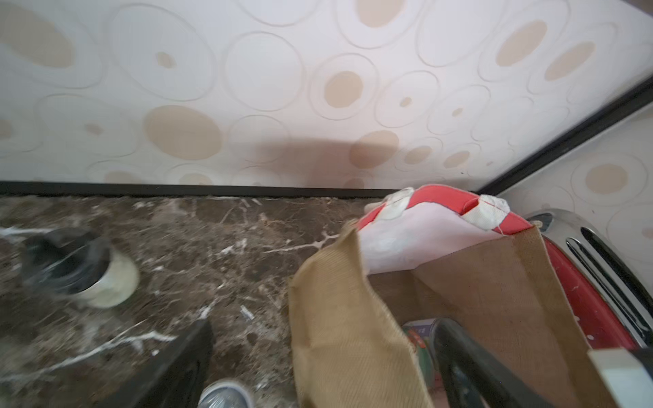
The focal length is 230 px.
Query: Tell me how far into the scene the spot at (563, 311) sits, measured from the camera. Measure in millimeters. Tell me briefly.
Result: Seen from the camera, the spot at (563, 311) lies at a depth of 239 mm.
Query: How far does the camera sit from the spot at (78, 91) in millimeters? Tell me briefly.
Result: Relative to the camera, the spot at (78, 91) sits at a depth of 272 mm.
Query: depth of the spot at (450, 138)
Measure in millimeters. Tell me briefly.
Result: From the viewpoint of this photo, the spot at (450, 138) is 471 mm away.
Query: The spot at (459, 139) and the spot at (450, 138): distance in millimeters? Tell me briefly.
Result: The Euclidean distance from the spot at (459, 139) to the spot at (450, 138) measures 22 mm.
